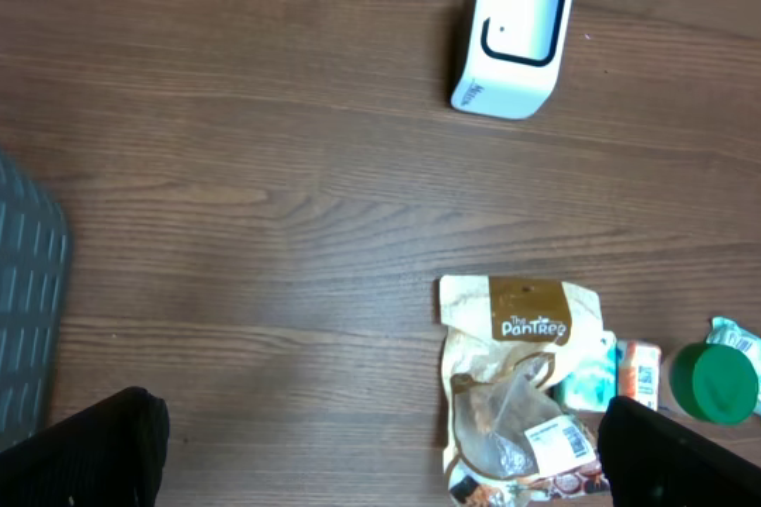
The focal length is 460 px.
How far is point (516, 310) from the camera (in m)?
0.402
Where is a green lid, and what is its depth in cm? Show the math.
Position in the image: (712, 372)
Opposite edges: (671, 376), (757, 390)
Size in the image = √((757 - 671)² + (390 - 376)²) = 87 px
Actual size ≈ 7.2 cm
Distance = focal length × actual size / size in the image = 460 × 7.2 / 87 = 38.1 cm
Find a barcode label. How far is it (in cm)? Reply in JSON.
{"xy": [575, 438], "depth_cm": 37.4}
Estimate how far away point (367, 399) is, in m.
0.409
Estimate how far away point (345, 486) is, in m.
0.395
